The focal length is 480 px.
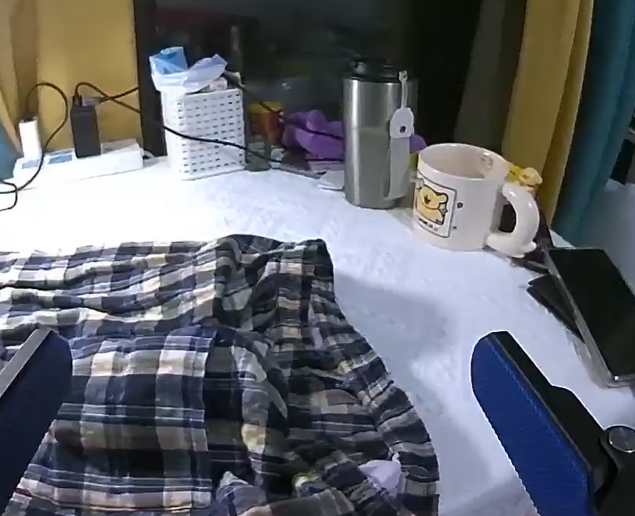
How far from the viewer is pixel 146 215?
1.722 ft

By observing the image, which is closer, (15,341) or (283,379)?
(283,379)

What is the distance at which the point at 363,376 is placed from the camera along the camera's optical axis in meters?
0.313

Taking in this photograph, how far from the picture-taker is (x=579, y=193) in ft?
2.706

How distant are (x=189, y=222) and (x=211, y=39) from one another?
1.016 ft

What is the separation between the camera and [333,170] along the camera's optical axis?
2.008 feet

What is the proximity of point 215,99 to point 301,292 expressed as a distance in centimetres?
33.1

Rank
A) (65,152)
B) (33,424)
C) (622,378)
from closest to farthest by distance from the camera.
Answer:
1. (33,424)
2. (622,378)
3. (65,152)

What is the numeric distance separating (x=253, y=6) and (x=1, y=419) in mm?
698

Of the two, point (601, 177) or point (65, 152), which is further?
point (601, 177)

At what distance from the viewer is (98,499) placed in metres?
0.223

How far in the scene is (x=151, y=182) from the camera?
0.602m

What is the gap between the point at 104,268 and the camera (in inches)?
15.32

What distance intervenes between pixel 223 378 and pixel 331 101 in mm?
586

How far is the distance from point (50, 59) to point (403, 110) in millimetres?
473

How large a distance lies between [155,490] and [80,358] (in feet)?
0.317

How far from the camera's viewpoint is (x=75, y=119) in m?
0.571

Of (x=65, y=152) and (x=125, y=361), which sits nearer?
(x=125, y=361)

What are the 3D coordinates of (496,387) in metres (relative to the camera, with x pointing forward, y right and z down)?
(0.103, 0.041, 0.031)

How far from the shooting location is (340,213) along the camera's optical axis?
21.14 inches

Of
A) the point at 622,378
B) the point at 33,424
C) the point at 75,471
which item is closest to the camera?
the point at 33,424

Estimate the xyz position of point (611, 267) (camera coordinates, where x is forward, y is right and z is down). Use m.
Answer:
(0.401, 0.283, 0.017)

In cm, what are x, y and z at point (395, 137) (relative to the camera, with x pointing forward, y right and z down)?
(48.1, 8.2, -12.2)
